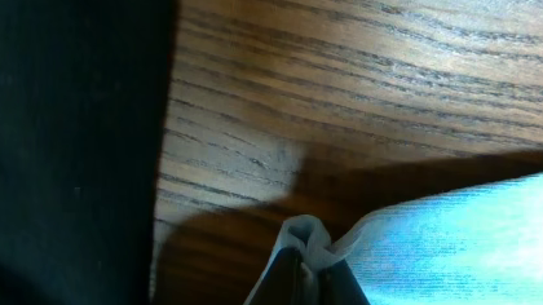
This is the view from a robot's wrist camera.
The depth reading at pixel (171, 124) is 11.1 centimeters.
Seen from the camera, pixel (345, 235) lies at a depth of 10.7 centimeters.
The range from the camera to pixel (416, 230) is 10.4 centimeters.
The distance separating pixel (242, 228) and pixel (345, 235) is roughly 3.0 centimeters.
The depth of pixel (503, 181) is 10.1 centimeters.
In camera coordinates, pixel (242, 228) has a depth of 12.0 centimeters.
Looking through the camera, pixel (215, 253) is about 12.5 centimeters away.
